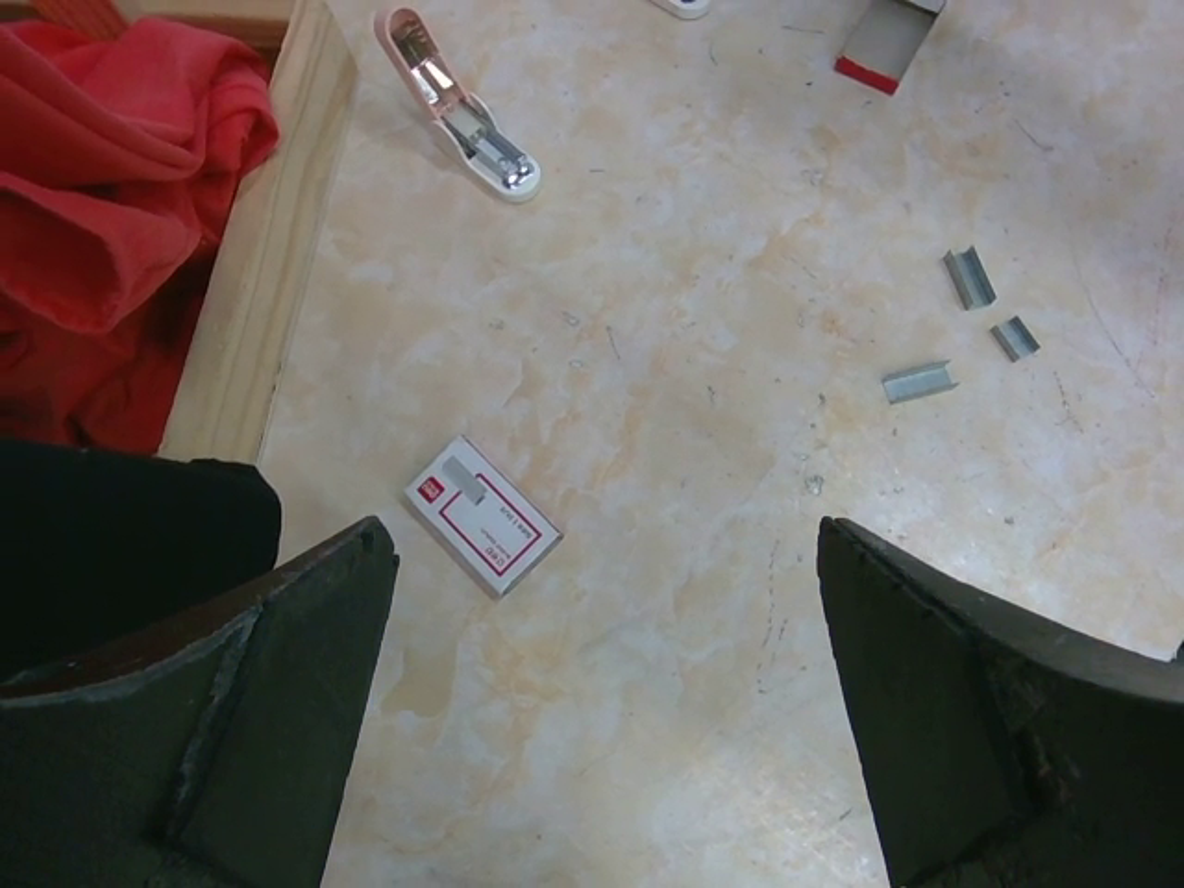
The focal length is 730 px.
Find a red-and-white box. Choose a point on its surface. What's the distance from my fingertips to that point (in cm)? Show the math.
Where the fingertips would meet: pixel (606, 538), depth ≈ 14.9 cm
Red-and-white box: pixel (494, 531), depth ≈ 32.8 cm
Ahead = object depth - fingertip depth = 32.8 - 14.9 = 17.9 cm
Right of the fingertips ≈ -4.9 cm
Down from the fingertips ≈ 2.0 cm
Total distance = √(ahead² + right² + down²) = √(17.9² + (-4.9)² + 2.0²) = 18.7 cm
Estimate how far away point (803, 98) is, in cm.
40.4
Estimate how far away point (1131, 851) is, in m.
0.06
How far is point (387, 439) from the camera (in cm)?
35.7
